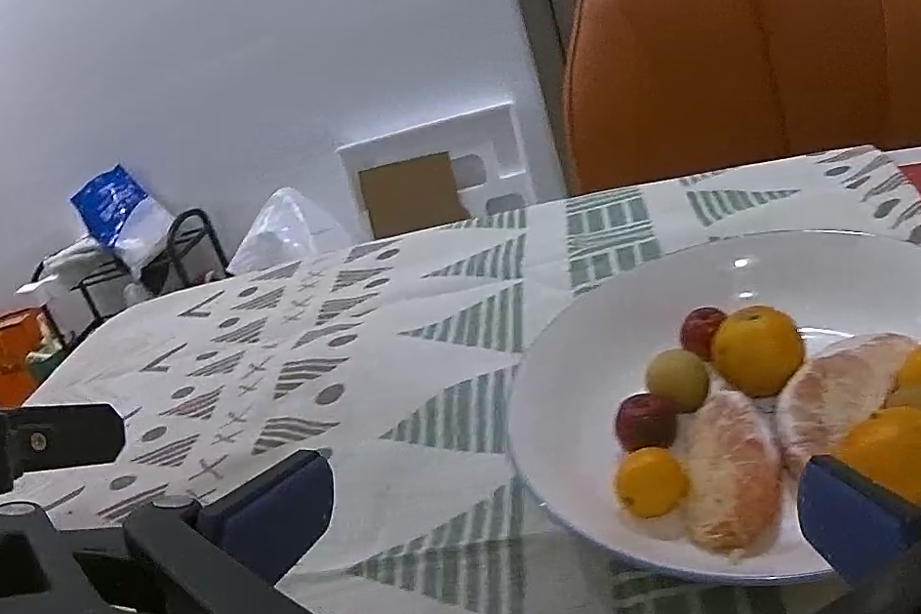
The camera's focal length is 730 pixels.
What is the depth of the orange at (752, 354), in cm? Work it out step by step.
Physical size: about 3.6 cm
Opposite edges: (729, 382), (787, 314)
Size in pixels = sqrt((787 - 729)^2 + (382 - 314)^2) = 89 px
Distance from the camera = focal length * physical size / size in pixels = 730 * 3.6 / 89 = 29.5 cm
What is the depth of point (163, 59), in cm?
166.0
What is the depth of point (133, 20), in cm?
161.0
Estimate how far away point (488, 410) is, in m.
0.33
